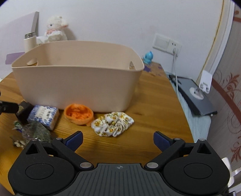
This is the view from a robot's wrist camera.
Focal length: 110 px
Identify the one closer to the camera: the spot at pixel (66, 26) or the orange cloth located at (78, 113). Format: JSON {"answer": "orange cloth located at (78, 113)"}
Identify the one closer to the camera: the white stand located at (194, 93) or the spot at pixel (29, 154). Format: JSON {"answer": "spot at pixel (29, 154)"}
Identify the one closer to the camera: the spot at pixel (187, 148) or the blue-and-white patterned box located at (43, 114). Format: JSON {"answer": "spot at pixel (187, 148)"}
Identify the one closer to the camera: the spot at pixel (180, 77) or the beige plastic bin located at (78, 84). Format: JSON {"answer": "beige plastic bin located at (78, 84)"}
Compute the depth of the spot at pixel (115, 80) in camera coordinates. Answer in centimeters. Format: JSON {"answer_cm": 19.3}
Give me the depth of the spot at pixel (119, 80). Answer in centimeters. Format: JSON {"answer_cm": 19.4}
